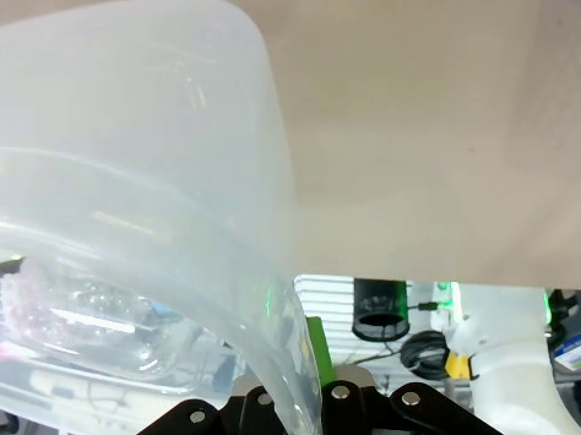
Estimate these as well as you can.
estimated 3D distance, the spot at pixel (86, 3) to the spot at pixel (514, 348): 21.8in
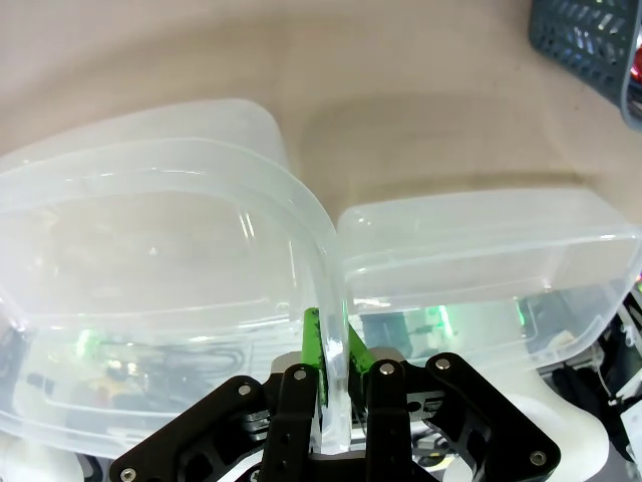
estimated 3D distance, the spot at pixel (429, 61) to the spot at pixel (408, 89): 1.1in
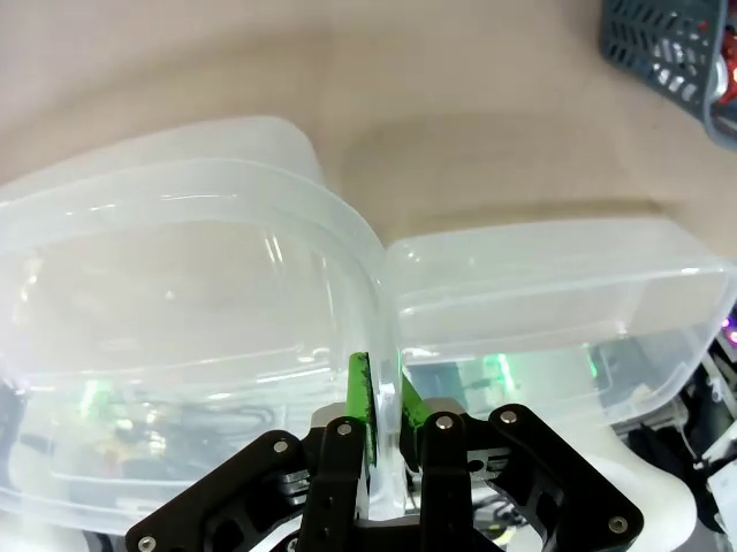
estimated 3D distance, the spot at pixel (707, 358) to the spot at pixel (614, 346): 54.5in
